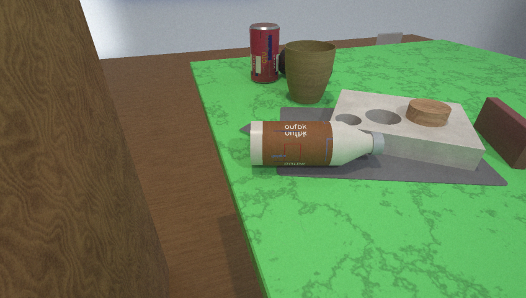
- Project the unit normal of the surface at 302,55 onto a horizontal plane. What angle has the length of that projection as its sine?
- 89 degrees
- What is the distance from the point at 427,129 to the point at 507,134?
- 0.108m
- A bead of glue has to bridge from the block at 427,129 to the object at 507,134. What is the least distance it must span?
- 0.029m
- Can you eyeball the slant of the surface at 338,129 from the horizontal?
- 21 degrees
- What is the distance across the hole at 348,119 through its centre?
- 0.038m
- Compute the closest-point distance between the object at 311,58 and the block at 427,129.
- 0.030m
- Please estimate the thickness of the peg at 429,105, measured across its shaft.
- 0.055m
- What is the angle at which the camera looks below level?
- 34 degrees
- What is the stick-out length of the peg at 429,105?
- 0.021m
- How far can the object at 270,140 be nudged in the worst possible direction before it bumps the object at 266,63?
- 0.274m
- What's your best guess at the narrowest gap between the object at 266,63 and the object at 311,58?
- 0.065m
